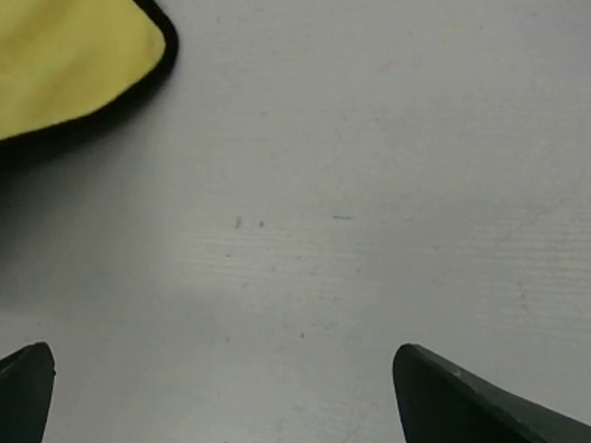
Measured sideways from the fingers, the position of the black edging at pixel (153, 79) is 48 millimetres left.
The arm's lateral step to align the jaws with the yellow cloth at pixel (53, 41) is 119 millimetres left.
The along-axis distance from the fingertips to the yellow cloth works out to 308 millimetres.
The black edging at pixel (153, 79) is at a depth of 387 millimetres.
